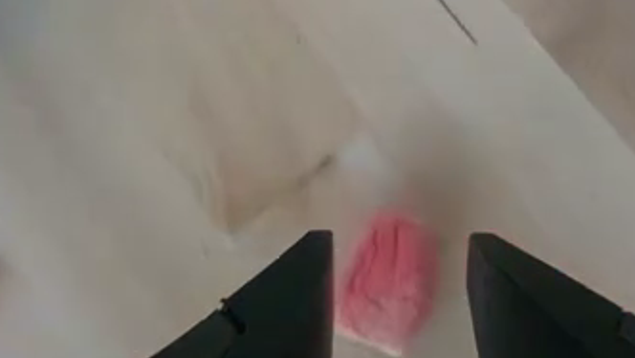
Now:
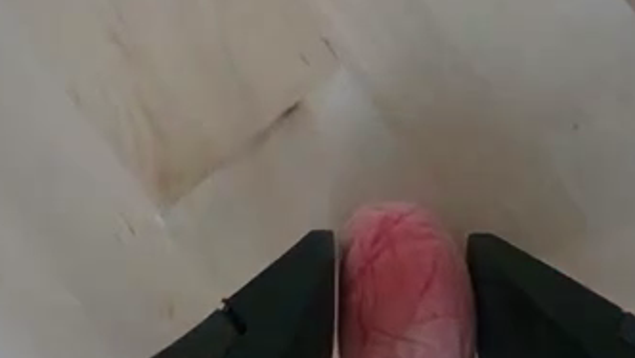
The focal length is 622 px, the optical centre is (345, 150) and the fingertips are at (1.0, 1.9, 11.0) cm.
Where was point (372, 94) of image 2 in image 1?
[384, 151]
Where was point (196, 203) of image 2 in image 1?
[255, 232]
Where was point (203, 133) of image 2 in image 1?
[260, 178]
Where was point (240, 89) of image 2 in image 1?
[287, 146]
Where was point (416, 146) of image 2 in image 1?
[418, 189]
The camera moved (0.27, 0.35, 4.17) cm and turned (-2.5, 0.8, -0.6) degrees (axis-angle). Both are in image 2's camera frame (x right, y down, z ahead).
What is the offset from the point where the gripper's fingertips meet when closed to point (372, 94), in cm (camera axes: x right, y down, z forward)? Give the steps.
In image 1: (384, 151)
Lens distortion: small
Without the rotation = (384, 151) rotated by (2.5, -0.8, 0.6) degrees = (375, 124)
Parallax in y = 124 - 94 = 30 px
Pixels from centre = 124 - 150 = -26 px
Depth = (focal length * move down - pixels from centre * move ahead) / parallax = (622 * 0.35 - (-26) * 4.17) / 30 = (217.7 - (-108.42)) / 30 = 326.12 / 30 = 10.9 cm
Right of the camera = (x - centre x) * depth / focal length = (372 - 345) * 10.9 / 622 = 0.5 cm
Down from the camera = (y - centre y) * depth / focal length = (94 - 150) * 10.9 / 622 = -1.0 cm
From the fingertips = (right, down, depth) - fingertips = (0.5, -1.0, 10.9) - (1.0, 1.9, 11.0) = (-0.5, -2.9, -0.1) cm
Would the fingertips close on that exact spot? no
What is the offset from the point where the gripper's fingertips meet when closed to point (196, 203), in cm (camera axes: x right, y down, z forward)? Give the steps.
In image 1: (255, 232)
Lens distortion: small
Without the rotation = (255, 232) rotated by (2.5, -0.8, 0.6) degrees = (246, 204)
Parallax in x = 246 - 196 = 50 px
Pixels from centre = 246 - 345 = -99 px
Depth = (focal length * move right - pixels from centre * move ahead) / parallax = (622 * 0.27 - (-99) * 4.17) / 50 = (167.94 - (-412.83)) / 50 = 580.77 / 50 = 11.6 cm
Right of the camera = (x - centre x) * depth / focal length = (196 - 345) * 11.6 / 622 = -2.8 cm
Down from the camera = (y - centre y) * depth / focal length = (203 - 150) * 11.6 / 622 = 1.0 cm
From the fingertips = (right, down, depth) - fingertips = (-2.8, 1.0, 11.6) - (1.0, 1.9, 11.0) = (-3.8, -0.9, 0.6) cm
Would the fingertips close on that exact spot? maybe
